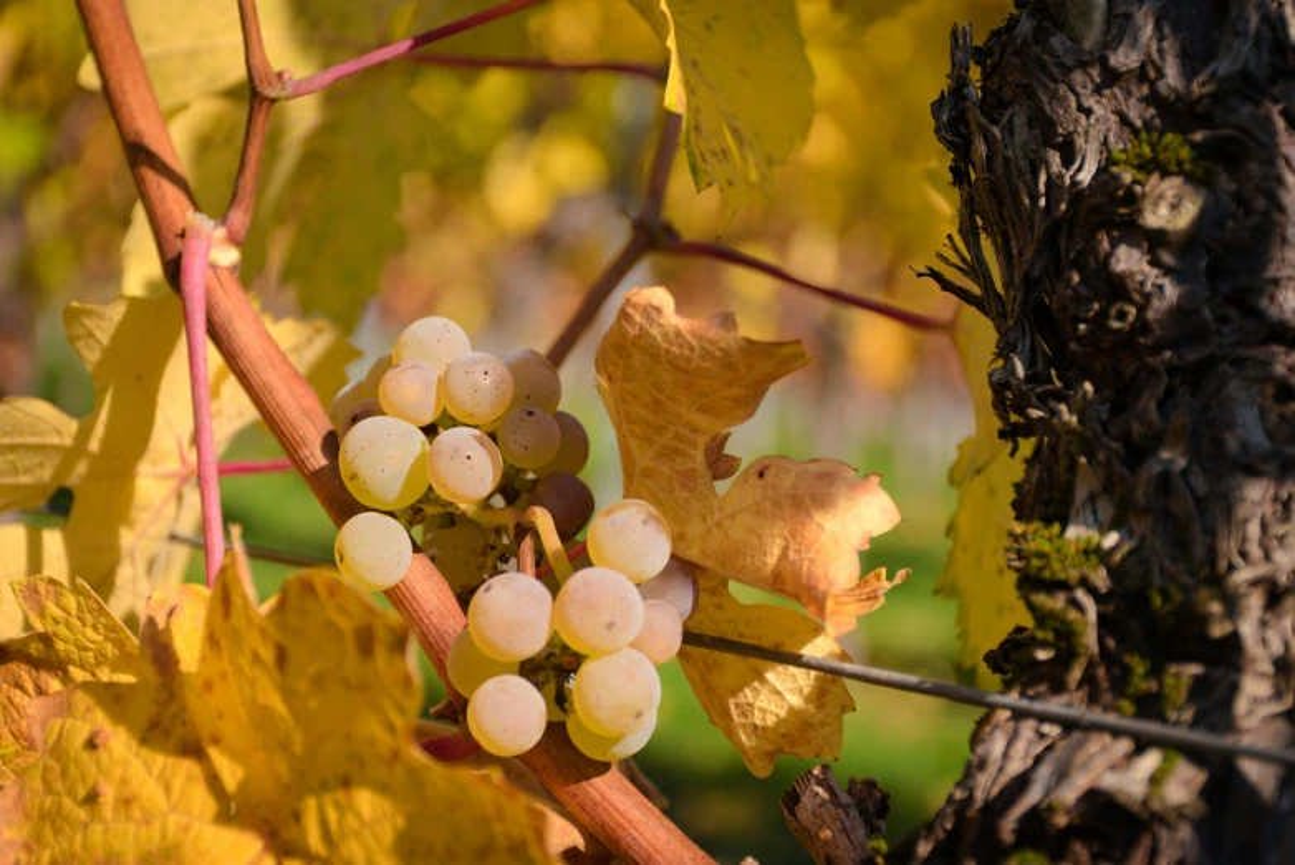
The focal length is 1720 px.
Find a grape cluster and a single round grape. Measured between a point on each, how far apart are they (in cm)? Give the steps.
Grape cluster: pixel (446, 499), depth ≈ 26.1 cm
Single round grape: pixel (385, 463), depth ≈ 24.9 cm
Offset across the image ≈ 0.9 cm
Depth offset = 26.1 - 24.9 = 1.2 cm
Distance = √(offset across the image² + depth offset²) = √(0.9² + 1.2²) = 1.5 cm
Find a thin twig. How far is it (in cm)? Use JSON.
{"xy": [201, 386], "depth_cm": 27.5}
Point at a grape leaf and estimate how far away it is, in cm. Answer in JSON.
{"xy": [747, 521], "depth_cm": 24.5}
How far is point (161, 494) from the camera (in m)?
0.344
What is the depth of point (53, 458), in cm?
33.0
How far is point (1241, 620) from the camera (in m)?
0.220
